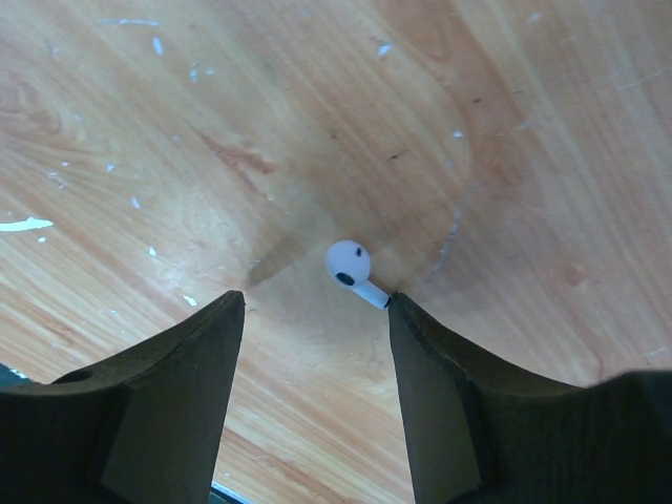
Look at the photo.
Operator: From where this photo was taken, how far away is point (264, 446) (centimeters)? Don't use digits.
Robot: twenty-four centimetres
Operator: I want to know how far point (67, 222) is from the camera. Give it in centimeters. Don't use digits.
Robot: fifteen centimetres
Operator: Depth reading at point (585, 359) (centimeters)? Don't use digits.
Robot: sixteen centimetres
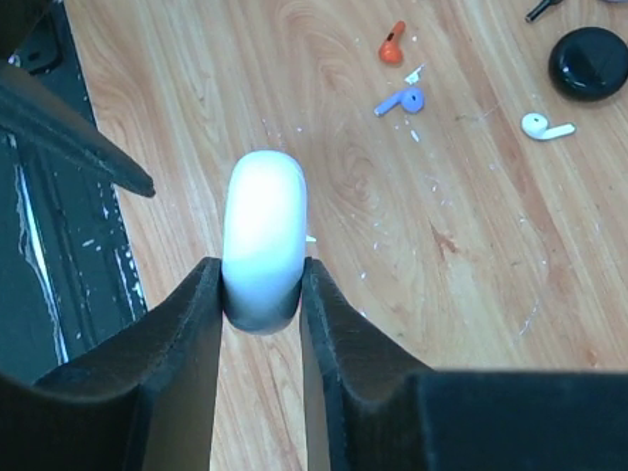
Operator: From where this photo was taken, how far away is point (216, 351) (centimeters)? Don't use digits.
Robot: thirteen centimetres
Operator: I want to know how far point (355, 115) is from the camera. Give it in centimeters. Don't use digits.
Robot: thirty-eight centimetres
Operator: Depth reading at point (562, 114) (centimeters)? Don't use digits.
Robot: thirty-seven centimetres
